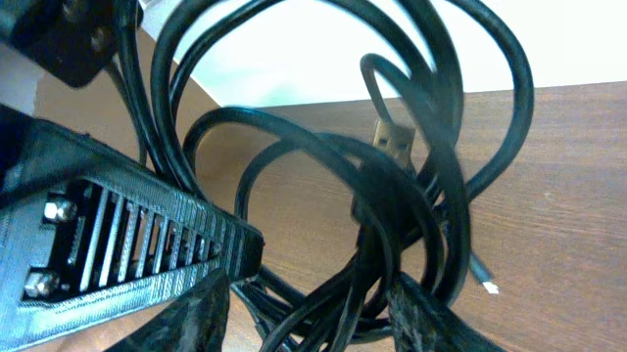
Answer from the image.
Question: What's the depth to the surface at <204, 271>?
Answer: 10.6 cm

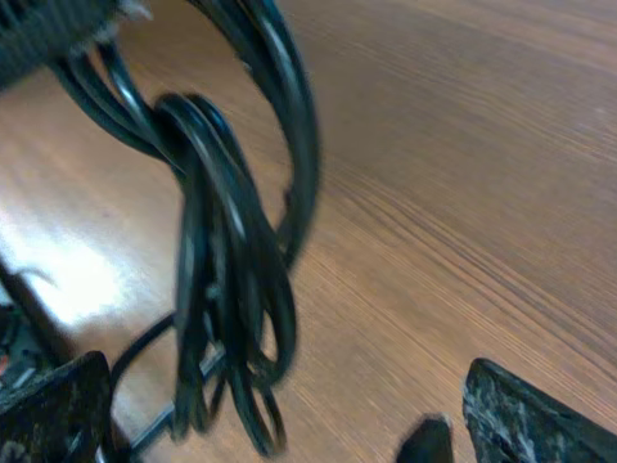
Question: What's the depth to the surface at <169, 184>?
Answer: 51.0 cm

